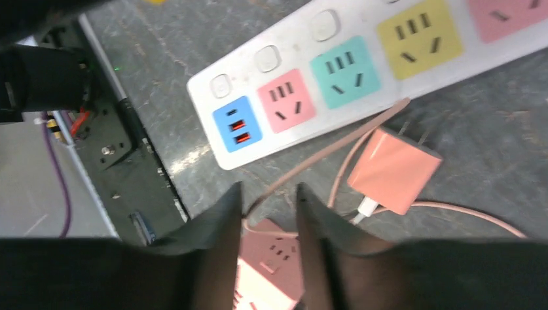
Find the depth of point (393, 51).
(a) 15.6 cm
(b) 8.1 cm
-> (a)
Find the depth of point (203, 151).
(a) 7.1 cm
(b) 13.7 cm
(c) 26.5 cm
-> (c)
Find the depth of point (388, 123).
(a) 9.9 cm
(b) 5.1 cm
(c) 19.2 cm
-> (c)
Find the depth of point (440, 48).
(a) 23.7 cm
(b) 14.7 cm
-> (b)
